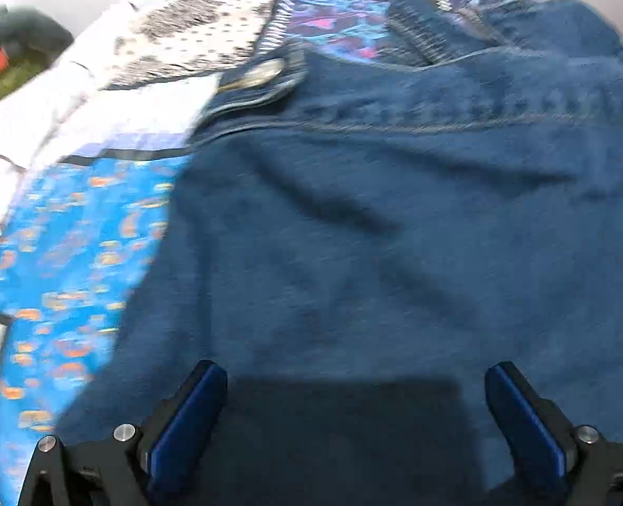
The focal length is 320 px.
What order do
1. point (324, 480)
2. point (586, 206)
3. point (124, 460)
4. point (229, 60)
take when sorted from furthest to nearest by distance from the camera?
point (229, 60), point (586, 206), point (324, 480), point (124, 460)

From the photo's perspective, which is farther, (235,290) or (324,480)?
(235,290)

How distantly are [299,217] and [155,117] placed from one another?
154 mm

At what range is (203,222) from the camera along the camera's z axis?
0.140 m

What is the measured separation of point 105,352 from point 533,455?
17.9 cm

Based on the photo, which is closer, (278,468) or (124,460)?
(124,460)

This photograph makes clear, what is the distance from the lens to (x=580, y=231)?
0.110 m

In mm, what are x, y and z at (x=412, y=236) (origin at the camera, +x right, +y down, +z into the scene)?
(39, -7, 121)

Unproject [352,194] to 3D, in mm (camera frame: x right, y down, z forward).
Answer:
(16, -23, 124)

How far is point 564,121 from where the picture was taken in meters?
0.113

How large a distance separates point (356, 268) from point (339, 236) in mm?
15

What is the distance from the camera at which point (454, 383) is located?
101 millimetres

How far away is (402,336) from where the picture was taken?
0.367 feet

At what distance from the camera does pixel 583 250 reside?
0.353ft

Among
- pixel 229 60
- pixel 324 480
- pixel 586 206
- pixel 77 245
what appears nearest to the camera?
pixel 324 480

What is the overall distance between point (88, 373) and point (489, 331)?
0.608 feet

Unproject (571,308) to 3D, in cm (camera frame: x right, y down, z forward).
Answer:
(11.0, 2.2, 10.3)

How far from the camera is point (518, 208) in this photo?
11.8cm

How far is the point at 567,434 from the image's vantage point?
0.051 metres

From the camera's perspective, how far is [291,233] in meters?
0.130

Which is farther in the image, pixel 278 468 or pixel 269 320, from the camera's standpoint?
pixel 269 320

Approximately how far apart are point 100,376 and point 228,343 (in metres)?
0.074

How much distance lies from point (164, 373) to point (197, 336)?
2.2 cm
